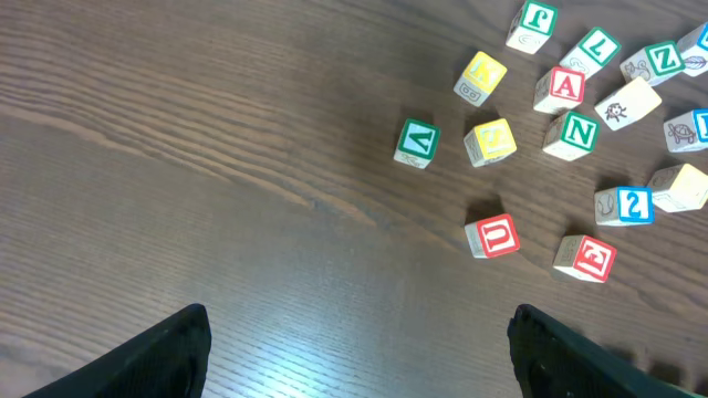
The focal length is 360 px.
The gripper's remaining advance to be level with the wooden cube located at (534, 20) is 28.9 centimetres.
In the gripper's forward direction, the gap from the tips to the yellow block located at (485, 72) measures 25.7 centimetres.
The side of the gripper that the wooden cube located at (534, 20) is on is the right.
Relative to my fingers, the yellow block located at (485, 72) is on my right.
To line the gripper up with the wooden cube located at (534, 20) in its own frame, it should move 16.0 centimetres to the right and 7.6 centimetres up.
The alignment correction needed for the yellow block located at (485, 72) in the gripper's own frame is 11.1 centimetres to the right and 3.5 centimetres up.
